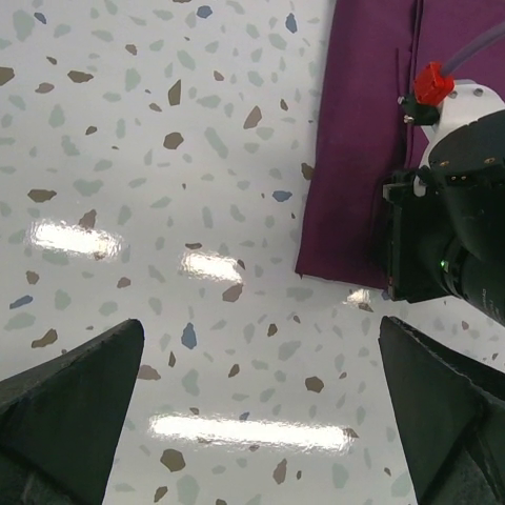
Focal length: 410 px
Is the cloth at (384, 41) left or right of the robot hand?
right
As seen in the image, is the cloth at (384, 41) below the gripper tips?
no
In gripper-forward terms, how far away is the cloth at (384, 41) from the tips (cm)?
around 36 cm
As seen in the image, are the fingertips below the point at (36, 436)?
no
